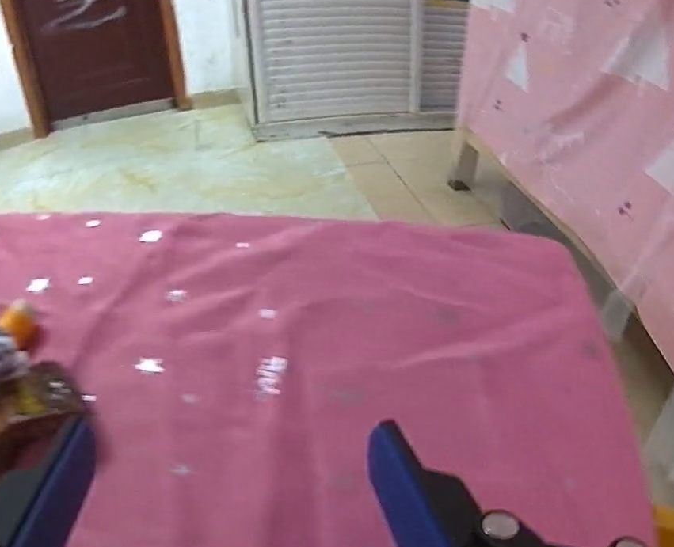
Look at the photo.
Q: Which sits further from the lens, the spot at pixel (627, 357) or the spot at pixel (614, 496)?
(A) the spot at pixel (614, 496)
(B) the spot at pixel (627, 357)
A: B
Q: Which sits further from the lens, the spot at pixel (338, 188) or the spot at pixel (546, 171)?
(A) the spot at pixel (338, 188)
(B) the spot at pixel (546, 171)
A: A
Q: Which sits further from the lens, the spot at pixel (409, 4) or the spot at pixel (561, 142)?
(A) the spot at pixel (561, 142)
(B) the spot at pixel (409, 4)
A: B
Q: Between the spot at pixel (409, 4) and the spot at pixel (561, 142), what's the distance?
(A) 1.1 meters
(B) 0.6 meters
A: A
